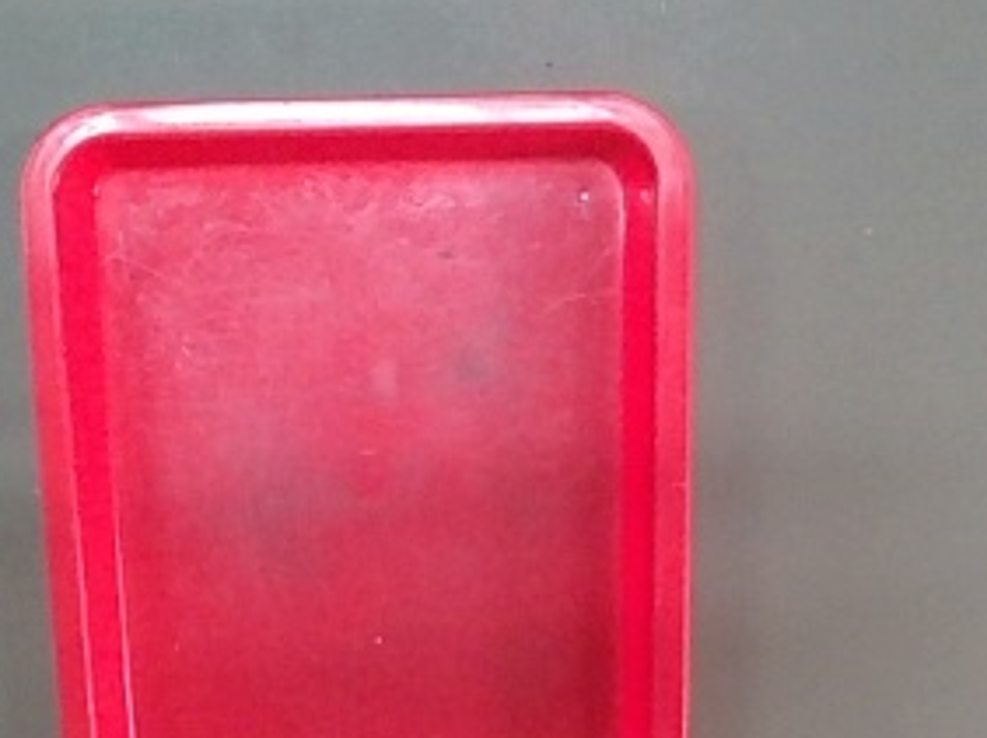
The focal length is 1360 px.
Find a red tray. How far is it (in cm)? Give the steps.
Position in the image: (365, 344)
Opposite edges: (47, 502), (688, 485)
Size in pixels = √((688 - 47)² + (502 - 485)²) = 641 px
Physical size ≈ 26.2 cm
Distance from the camera = focal length × physical size / size in pixels = 1360 × 26.2 / 641 = 55.6 cm
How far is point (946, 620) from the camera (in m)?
0.59
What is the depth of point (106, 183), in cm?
55.2
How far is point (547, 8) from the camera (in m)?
0.54
